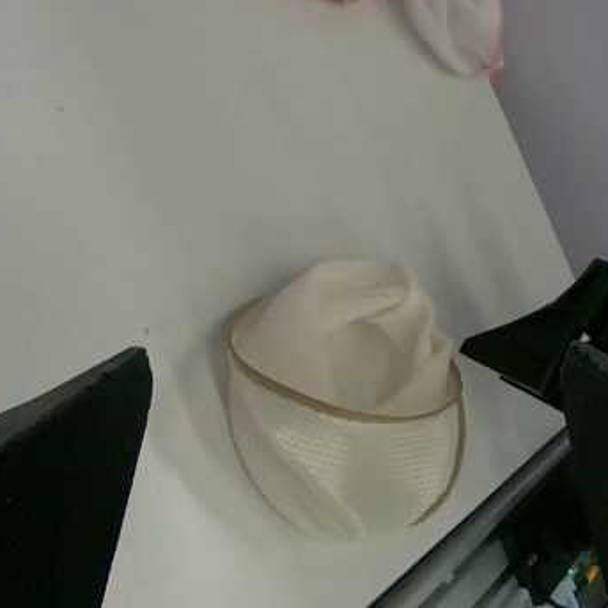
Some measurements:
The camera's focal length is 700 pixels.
(1) Straight-line distance, gripper fingertips to the laundry bag at (344, 383)? (in millimeters) A rough figure will do.
Solution: about 311 mm
